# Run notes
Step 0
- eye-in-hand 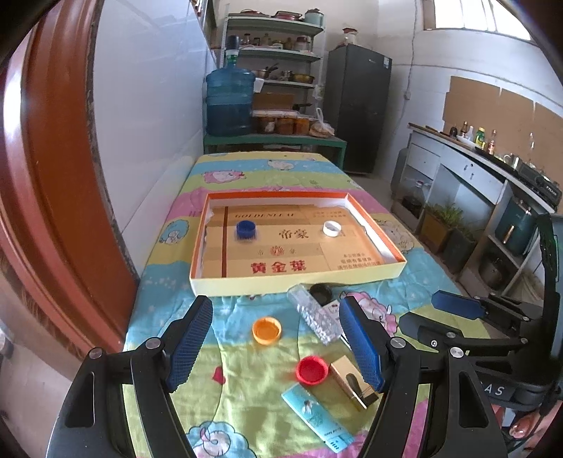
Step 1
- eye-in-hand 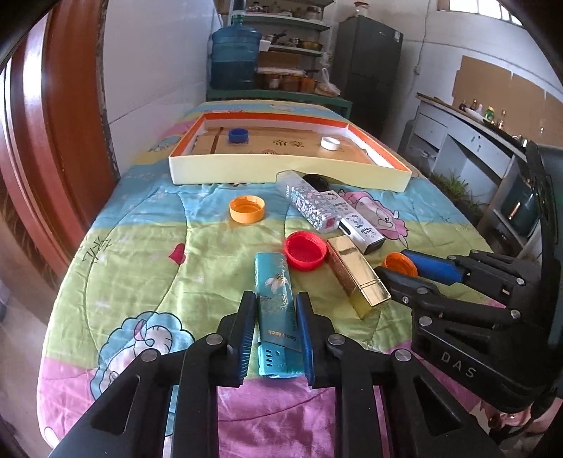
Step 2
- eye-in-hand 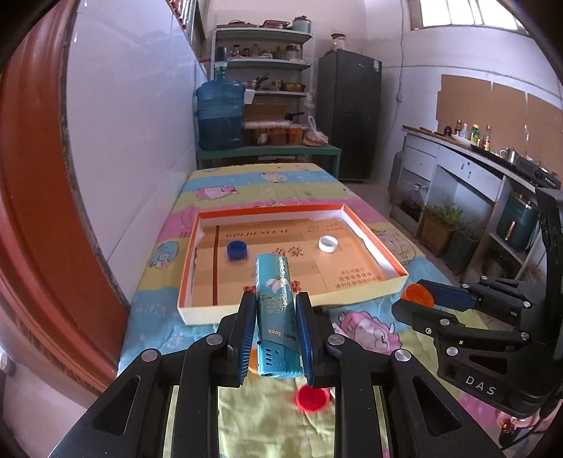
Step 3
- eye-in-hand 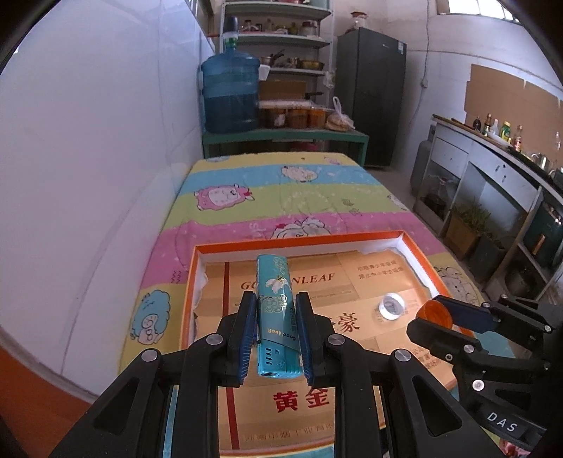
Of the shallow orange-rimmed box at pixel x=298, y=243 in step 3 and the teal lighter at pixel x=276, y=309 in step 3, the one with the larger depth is the shallow orange-rimmed box.
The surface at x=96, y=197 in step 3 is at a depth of 17 centimetres.
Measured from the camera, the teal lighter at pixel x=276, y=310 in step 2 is 12 centimetres away.
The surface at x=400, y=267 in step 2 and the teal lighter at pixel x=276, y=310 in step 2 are 24 centimetres apart.
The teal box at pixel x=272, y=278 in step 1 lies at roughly 13 centimetres from the camera.
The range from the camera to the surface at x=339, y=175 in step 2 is 226 centimetres.
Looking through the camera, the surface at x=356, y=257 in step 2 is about 35 centimetres away.
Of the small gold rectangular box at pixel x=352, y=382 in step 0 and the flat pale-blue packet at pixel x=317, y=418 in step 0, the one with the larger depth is the small gold rectangular box.
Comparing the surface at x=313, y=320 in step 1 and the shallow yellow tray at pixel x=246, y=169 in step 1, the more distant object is the shallow yellow tray at pixel x=246, y=169 in step 1.
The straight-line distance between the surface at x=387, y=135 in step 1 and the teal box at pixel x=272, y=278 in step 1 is 268 centimetres.
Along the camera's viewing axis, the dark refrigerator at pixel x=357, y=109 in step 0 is 183 centimetres out.
